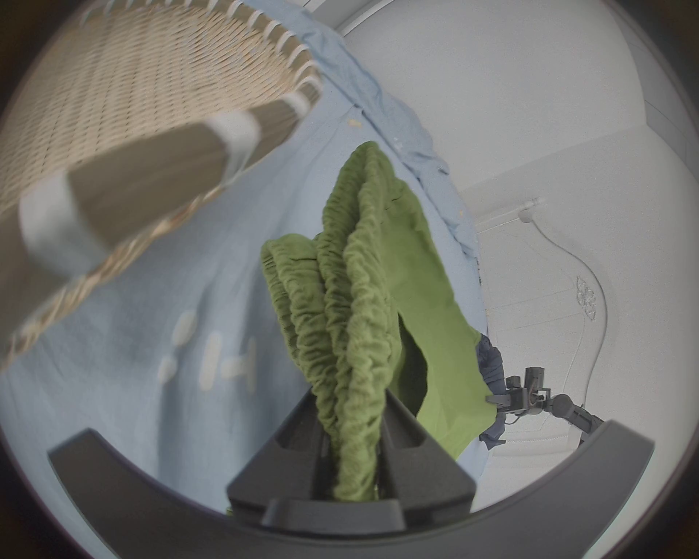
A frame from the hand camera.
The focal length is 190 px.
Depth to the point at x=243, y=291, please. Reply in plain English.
About 9.5cm.

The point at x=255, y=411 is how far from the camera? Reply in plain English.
It's roughly 8.0cm from the lens.

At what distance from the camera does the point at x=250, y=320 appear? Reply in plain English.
Depth: 9.4cm.

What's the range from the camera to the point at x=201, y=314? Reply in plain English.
The depth is 7.5cm.

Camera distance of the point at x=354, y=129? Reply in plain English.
Roughly 27.9cm.

